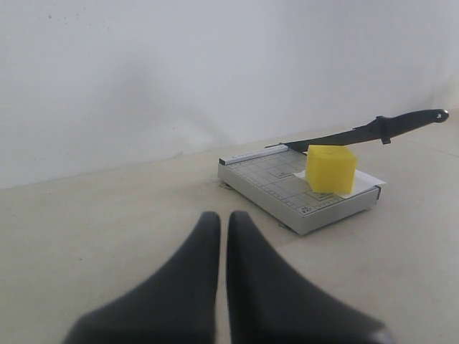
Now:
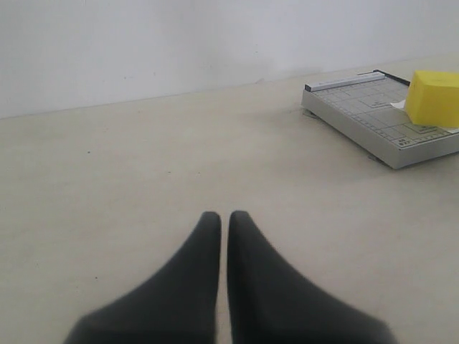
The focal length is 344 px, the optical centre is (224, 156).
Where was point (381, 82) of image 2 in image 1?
[286, 153]
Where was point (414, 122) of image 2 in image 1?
[314, 190]
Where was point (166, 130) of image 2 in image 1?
[78, 211]
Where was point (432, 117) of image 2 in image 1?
[327, 185]
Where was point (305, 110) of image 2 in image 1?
[222, 182]
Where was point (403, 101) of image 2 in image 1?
[304, 171]
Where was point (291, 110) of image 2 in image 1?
[208, 182]
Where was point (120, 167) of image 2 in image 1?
[23, 257]
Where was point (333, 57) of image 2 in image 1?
[244, 131]
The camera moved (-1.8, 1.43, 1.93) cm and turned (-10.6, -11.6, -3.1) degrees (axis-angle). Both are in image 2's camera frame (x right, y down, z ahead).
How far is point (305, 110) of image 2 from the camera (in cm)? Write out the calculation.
Same point in image 1: (222, 182)
Lens distortion: small
Corrected for the turn = (222, 182) rotated by (10.6, 11.6, 3.1) degrees = (293, 120)
Disparity in x = 293 - 305 = -12 px
Pixels from centre = 293 - 224 = 69 px
Depth = (focal length · move right - pixels from centre · move ahead) / disparity = (344 · (-1.8) - 69 · 1.93) / (-12) = (-619.2 - 133.17) / (-12) = -752.37 / (-12) = 62.7 cm
